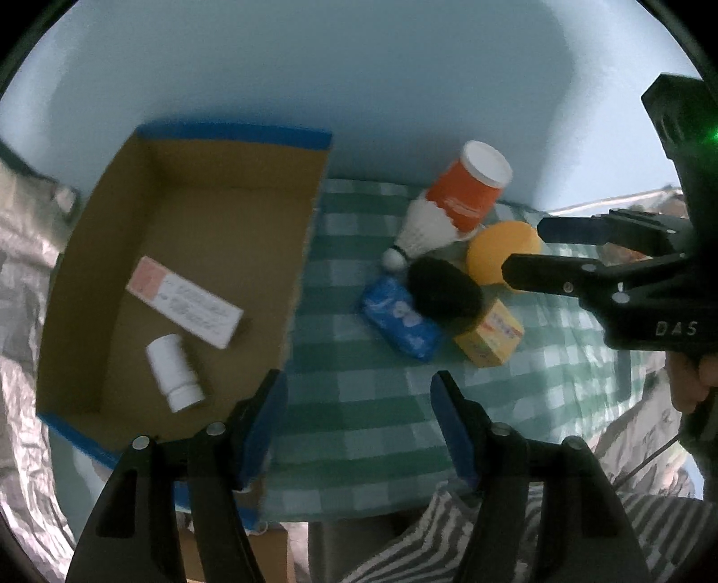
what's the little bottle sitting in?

the bottle is inside the big open box.

How far is the point at [176, 364] from me, looking through this camera in cm? Roughly is fine.

20

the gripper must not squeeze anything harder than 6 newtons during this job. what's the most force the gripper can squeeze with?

it can squeeze with up to 6 newtons.

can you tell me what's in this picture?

a robot gripper is over a table with a checked cloth, an open box with a bottle and a carton in it, and a small pile of mixed items including a shuttlecock.

How far is the point at [479, 483] from where the picture was taken in cm? Roughly is fine.

6

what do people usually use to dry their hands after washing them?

a towel

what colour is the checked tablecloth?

green and white

Which is at a greater distance from the camera, the point at [395, 307] or the white bottle at pixel [173, 379]?

point at [395, 307]

For this photo, is the cardboard box at pixel [287, 277] or the flat carton at pixel [184, 309] closer to the camera?

flat carton

